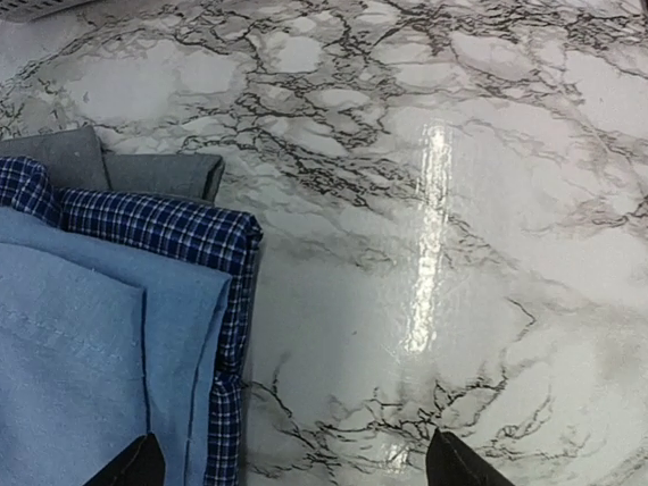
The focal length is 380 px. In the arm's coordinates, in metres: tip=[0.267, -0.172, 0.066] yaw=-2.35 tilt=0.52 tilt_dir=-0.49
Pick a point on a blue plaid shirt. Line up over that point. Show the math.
Blue plaid shirt: pixel (207, 235)
Spot straight below the gripper: (318, 399)
Error right in the picture: about -0.030 m
Error up in the picture: about 0.063 m
Picture right, in the arm's axes = (cos(yaw), sin(yaw)) = (cos(-2.35), sin(-2.35)) = (-0.703, -0.711)
Picture up, in the arm's axes = (-sin(yaw), cos(yaw)) = (0.711, -0.703)
Move = error right * picture right + error up * picture up = -0.030 * (-0.703, -0.711) + 0.063 * (0.711, -0.703) = (0.066, -0.023) m
Target = tip + move = (0.267, -0.172) + (0.066, -0.023) = (0.333, -0.195) m
Length of the move = sqrt(0.066^2 + (-0.023)^2) = 0.070 m
Lined up before the move (within 0.02 m)? 0.070 >= 0.02, so no
